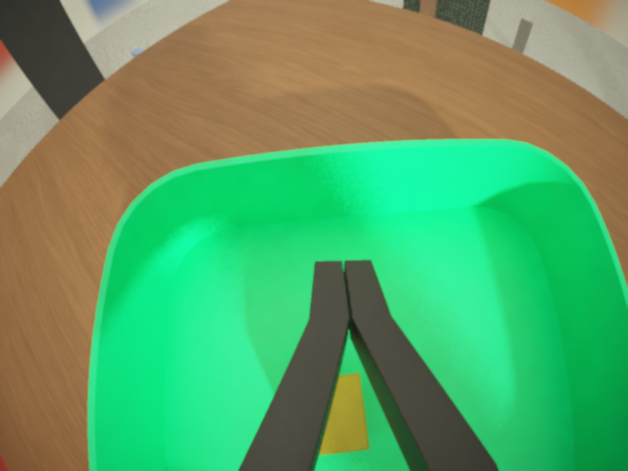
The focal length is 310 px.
- Could you estimate how far the bin @ (446, 269) is from the camera? Roughly is fine.
- The camera is separated from the bin @ (446, 269) by 0.18 m.
- In image terms, is the spot at pixel (227, 259) left of the end effector?
- yes
- How far to the left or right of where the gripper is pointing is the bin @ (446, 269)? Roughly is fine.
- The off-center distance of the bin @ (446, 269) from the gripper centerline is 0.07 m to the right.
- How far off are the gripper fingertips from the spot at pixel (271, 162)? Roughly is fine.
- The straight-line distance between the gripper tips and the spot at pixel (271, 162) is 0.07 m.
